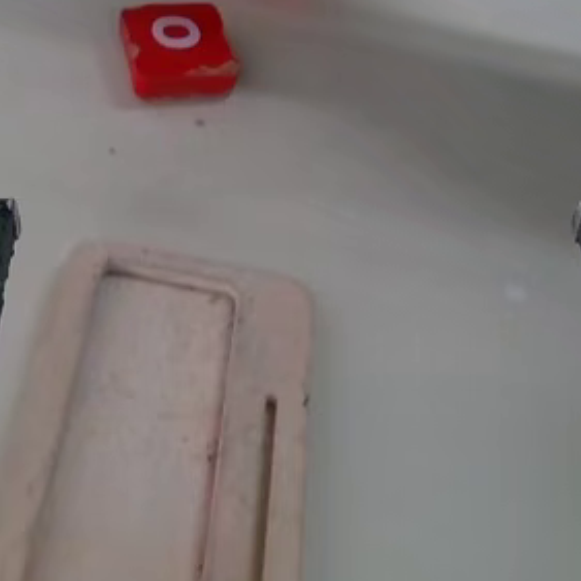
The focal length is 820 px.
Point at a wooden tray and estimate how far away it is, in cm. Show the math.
Position in the image: (143, 544)
Edges: (5, 452), (303, 466)
Apparent size = sqrt((303 - 5)**2 + (466 - 452)**2) = 298 px
Real size ~ 6.2 cm
Depth = focal length * real size / apparent size = 820 * 6.2 / 298 = 17.1 cm
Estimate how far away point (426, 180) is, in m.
0.233
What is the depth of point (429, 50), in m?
0.269
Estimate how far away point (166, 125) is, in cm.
23.2
